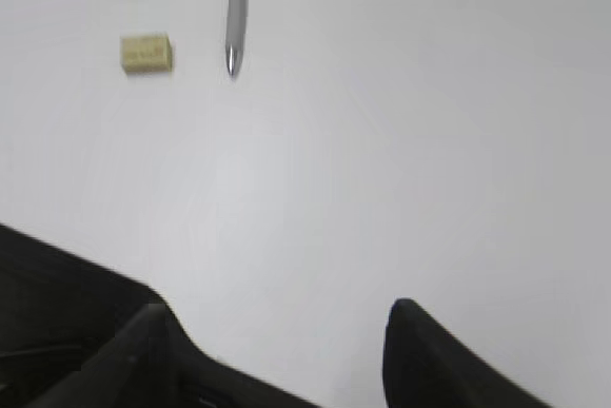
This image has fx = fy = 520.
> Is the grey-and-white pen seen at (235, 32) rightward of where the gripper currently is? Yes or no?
No.
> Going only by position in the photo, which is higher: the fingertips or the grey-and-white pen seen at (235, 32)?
The grey-and-white pen seen at (235, 32).
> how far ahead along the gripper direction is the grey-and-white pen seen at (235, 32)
~0.280m.
